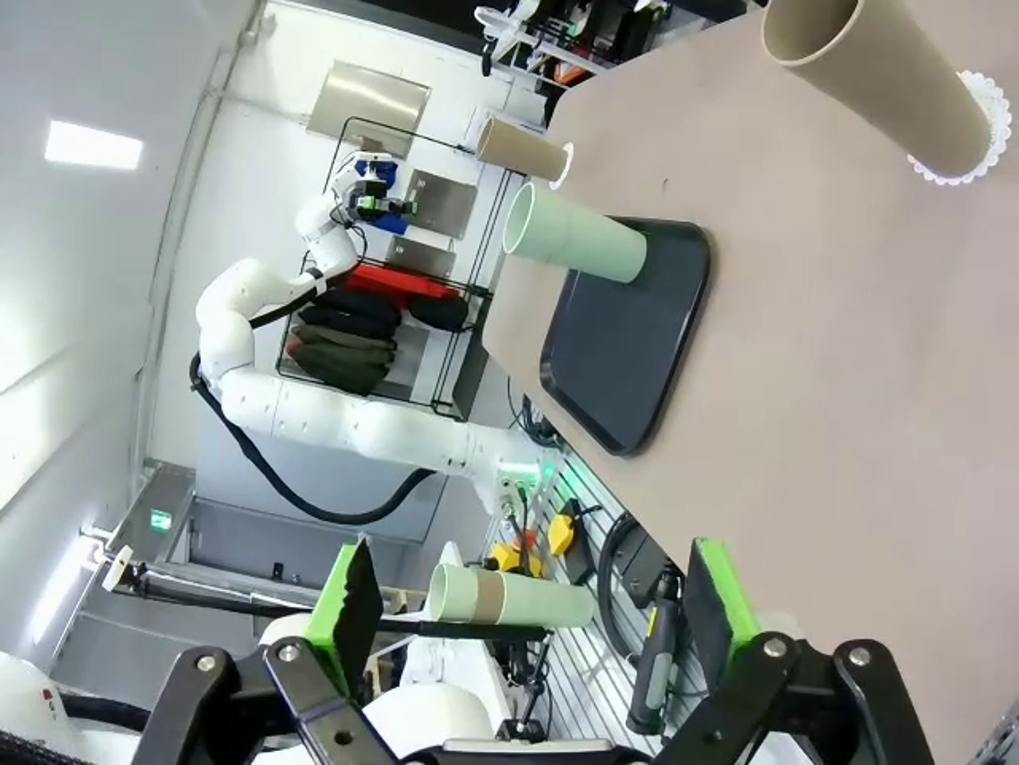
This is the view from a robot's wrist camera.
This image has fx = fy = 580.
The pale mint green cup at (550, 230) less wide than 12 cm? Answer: yep
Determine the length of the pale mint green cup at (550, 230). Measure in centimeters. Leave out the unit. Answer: 17.1
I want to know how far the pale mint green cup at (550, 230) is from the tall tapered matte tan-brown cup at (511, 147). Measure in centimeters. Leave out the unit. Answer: 44.6
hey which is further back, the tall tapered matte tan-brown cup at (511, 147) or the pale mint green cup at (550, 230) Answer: tall tapered matte tan-brown cup
